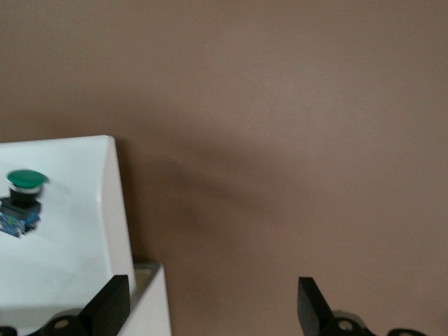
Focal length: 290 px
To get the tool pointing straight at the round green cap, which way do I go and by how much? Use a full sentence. The end effector points straight at the round green cap after shifting 24.5 cm to the left and 3.9 cm up.
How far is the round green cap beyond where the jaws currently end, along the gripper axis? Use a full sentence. Depth-wise, along the approach, the round green cap lies in front of the fingers by 19.2 cm.
